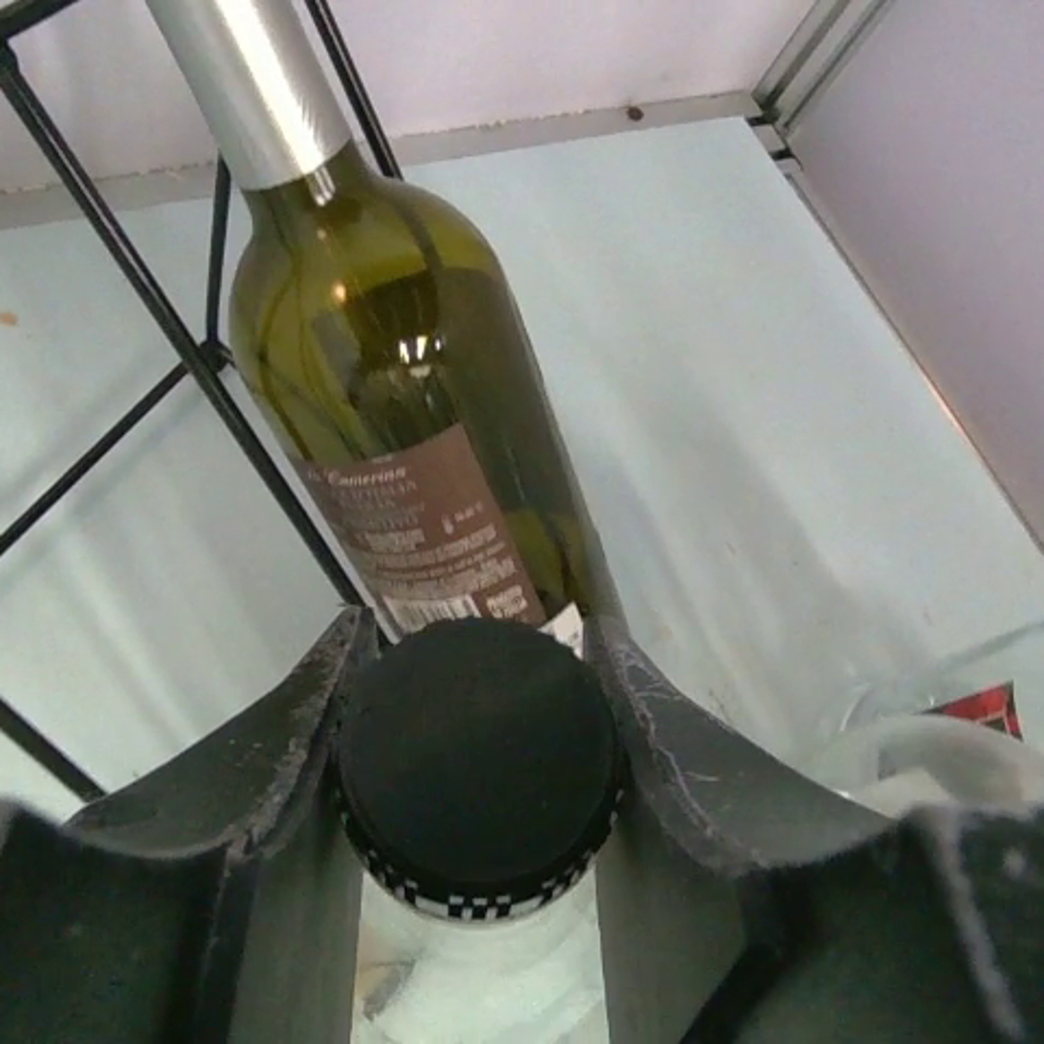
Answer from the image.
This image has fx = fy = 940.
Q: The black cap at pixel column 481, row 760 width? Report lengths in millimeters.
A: approx. 26 millimeters
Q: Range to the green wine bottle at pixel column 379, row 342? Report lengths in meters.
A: approx. 0.222 meters
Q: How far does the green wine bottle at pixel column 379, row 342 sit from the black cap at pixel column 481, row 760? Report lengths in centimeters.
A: approx. 15.0 centimeters
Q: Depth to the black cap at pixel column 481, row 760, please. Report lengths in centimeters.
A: approx. 9.0 centimeters
